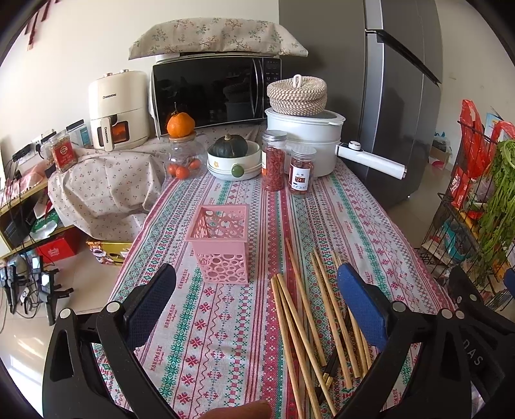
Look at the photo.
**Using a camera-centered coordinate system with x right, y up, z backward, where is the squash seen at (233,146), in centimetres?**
(-6.5, 17.5, -52.0)

